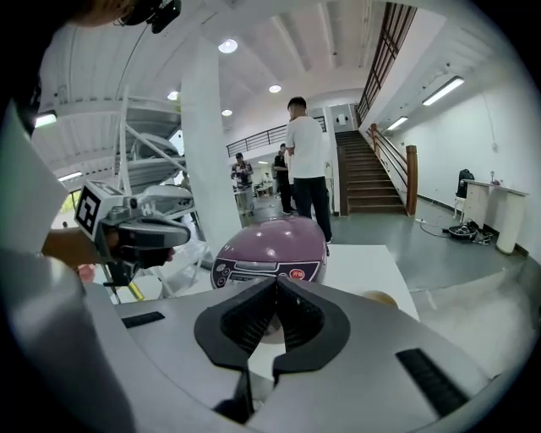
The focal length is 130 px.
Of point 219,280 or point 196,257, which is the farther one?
point 196,257

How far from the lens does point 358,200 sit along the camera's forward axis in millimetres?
2493

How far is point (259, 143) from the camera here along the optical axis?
6354 millimetres

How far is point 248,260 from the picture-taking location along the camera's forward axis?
0.23m

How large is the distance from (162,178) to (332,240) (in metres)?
2.35

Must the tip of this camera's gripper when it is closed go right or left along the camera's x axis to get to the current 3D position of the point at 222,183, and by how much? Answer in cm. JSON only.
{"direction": "left", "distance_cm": 41.1}

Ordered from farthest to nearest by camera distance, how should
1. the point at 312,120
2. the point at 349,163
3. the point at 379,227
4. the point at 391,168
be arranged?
the point at 349,163 → the point at 391,168 → the point at 379,227 → the point at 312,120

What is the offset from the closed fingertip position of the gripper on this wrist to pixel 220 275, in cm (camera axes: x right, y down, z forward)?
(-9.9, 5.9, 10.7)

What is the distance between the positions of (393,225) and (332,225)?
3.325 ft

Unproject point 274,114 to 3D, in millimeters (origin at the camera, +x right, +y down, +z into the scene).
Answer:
(-135, -5206, 5583)

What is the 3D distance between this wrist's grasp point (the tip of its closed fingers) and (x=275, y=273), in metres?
0.10

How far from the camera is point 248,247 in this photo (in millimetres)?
255

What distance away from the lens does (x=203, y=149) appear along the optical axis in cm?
76.8

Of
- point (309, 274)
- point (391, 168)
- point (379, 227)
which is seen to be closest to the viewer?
point (309, 274)

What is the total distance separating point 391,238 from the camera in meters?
1.34

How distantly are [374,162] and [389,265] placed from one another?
12.750 feet

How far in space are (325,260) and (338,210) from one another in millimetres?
2396

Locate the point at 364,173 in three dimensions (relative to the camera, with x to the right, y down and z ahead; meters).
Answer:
(2.324, -1.103, 2.905)

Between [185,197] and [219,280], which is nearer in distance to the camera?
[219,280]

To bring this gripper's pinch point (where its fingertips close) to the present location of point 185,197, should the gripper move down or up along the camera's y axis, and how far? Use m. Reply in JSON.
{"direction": "up", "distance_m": 0.203}

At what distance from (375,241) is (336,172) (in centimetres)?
137.6

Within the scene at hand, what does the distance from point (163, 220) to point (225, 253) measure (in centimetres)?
14.0

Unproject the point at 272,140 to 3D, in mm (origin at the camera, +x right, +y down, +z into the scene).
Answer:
(-226, -3948, 6187)

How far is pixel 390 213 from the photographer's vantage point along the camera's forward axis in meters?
2.00

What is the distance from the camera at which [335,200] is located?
7.641 ft

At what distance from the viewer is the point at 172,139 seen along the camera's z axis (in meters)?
1.04
